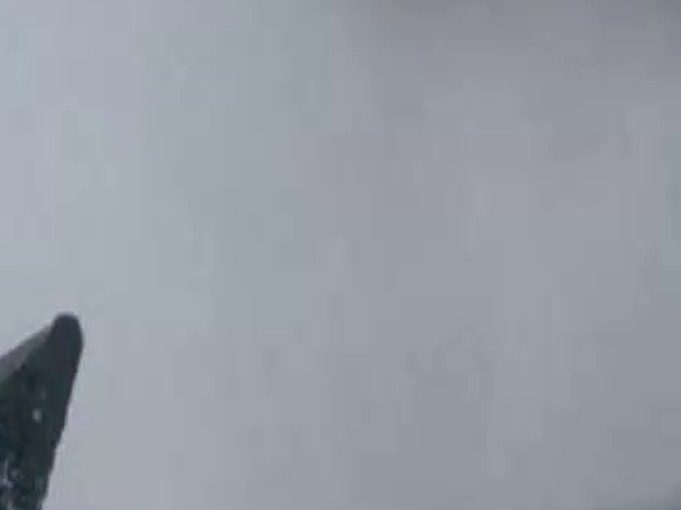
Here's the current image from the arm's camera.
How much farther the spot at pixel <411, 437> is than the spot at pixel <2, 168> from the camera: 5.1 in.
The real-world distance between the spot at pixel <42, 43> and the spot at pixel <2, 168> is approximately 2.3 in.
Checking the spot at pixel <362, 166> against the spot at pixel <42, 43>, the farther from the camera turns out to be the spot at pixel <362, 166>.
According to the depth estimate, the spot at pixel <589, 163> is 18.8 in from the camera.
